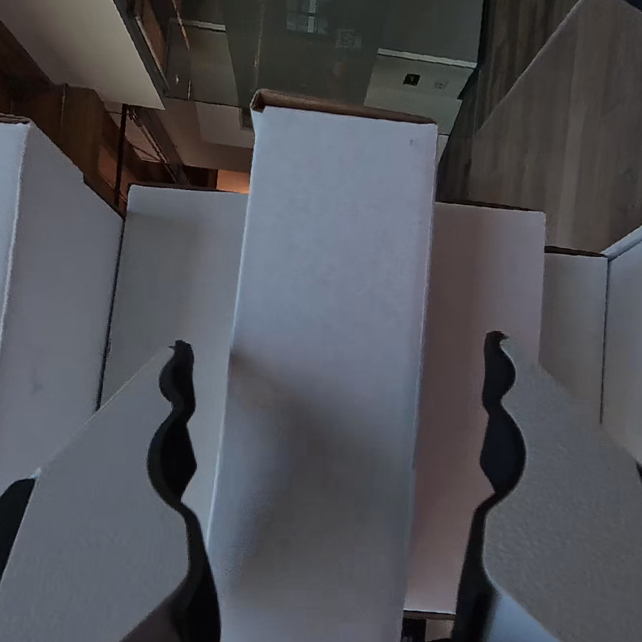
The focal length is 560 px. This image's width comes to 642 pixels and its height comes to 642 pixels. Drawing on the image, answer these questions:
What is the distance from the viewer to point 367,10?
437.7 centimetres

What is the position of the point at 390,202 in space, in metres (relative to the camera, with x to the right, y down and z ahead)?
(0.020, -0.030, 0.157)

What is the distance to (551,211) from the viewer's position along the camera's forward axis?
9.593 feet

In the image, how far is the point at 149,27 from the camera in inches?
167.50

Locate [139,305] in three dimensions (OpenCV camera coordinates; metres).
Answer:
(-0.067, -0.003, 0.212)

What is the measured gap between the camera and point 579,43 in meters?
2.895

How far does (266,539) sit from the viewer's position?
13.5 centimetres

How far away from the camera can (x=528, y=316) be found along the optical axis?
20.7cm

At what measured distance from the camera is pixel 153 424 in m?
0.100

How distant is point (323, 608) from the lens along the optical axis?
13.1 centimetres

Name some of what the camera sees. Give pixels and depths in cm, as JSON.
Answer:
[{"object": "narrow white box", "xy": [325, 368], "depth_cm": 14.6}]
